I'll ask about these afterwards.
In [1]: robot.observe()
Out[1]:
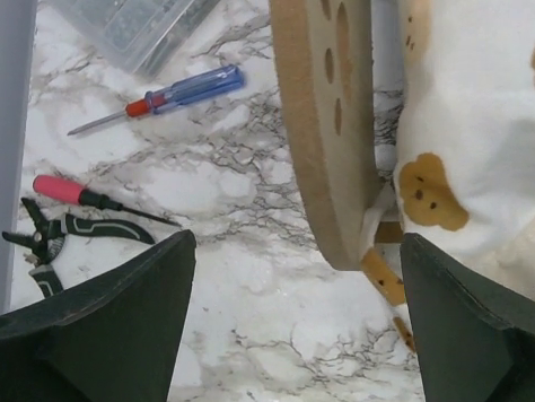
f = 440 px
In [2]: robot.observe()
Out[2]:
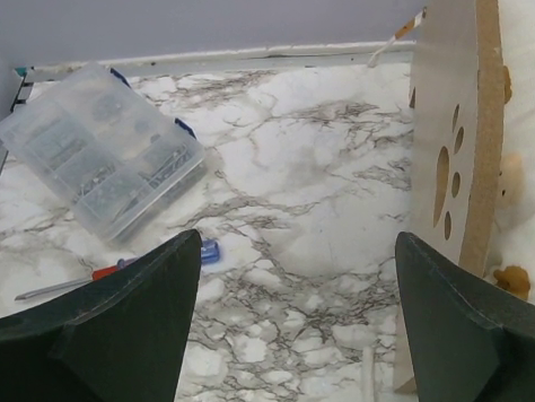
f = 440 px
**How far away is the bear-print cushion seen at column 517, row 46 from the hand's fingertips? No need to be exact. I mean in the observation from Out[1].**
About 0.12 meters

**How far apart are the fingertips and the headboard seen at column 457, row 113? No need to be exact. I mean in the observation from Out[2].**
About 0.15 meters

